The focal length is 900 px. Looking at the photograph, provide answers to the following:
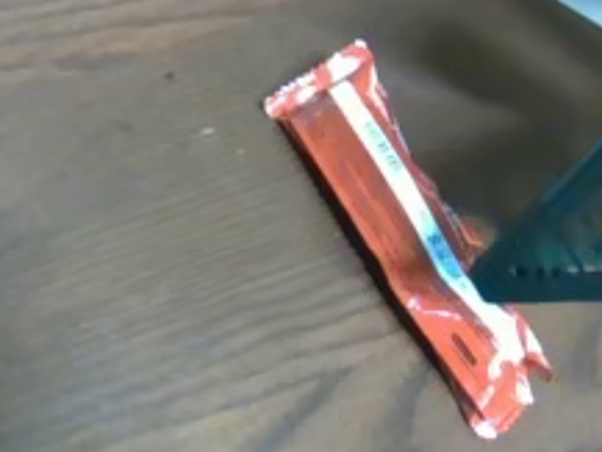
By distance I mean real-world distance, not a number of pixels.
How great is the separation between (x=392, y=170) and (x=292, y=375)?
10.2cm

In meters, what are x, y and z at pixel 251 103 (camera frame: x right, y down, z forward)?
(-0.025, -0.058, 0.445)

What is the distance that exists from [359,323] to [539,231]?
0.312ft

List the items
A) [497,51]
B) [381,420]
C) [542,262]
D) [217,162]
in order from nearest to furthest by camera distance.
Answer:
[542,262]
[381,420]
[217,162]
[497,51]

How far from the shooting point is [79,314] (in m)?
0.360

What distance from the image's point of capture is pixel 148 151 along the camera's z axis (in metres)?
0.412

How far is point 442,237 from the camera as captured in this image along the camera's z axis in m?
0.413

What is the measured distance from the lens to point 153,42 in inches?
17.56

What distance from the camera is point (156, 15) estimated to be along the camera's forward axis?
45.5 cm

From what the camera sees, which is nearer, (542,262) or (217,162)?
(542,262)

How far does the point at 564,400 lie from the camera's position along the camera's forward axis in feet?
1.364

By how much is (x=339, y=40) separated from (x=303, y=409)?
0.202 meters

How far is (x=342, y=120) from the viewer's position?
0.423 m

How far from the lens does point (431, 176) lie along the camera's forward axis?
455 millimetres

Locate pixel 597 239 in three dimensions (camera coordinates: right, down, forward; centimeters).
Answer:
(9.3, 0.6, 32.5)

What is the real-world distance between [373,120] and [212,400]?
0.482ft

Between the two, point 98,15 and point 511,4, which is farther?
point 511,4

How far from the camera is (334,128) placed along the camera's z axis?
1.391ft

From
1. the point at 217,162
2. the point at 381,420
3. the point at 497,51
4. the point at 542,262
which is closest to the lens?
the point at 542,262

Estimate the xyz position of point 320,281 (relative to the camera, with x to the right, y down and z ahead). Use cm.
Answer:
(0.7, 2.4, 40.5)

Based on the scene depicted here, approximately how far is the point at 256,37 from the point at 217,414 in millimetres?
201

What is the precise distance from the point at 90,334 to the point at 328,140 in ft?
0.466
